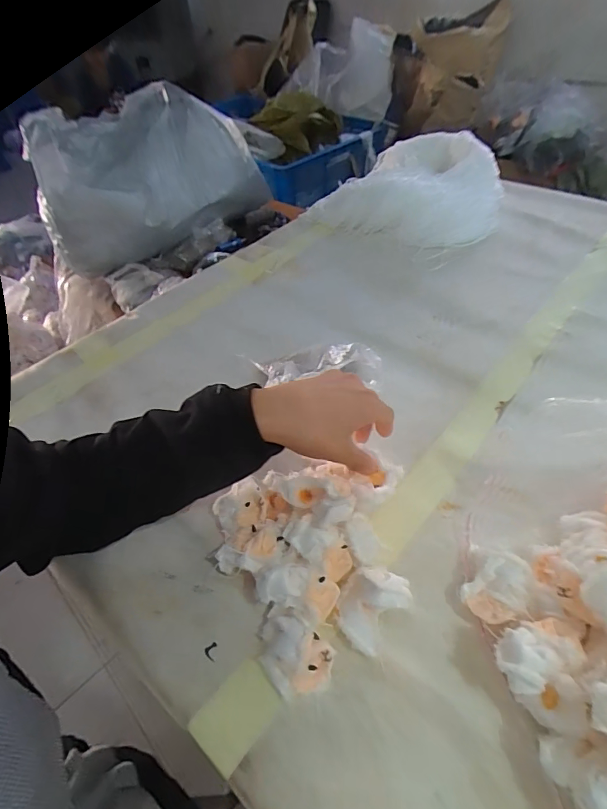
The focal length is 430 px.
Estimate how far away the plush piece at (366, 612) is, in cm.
35.6
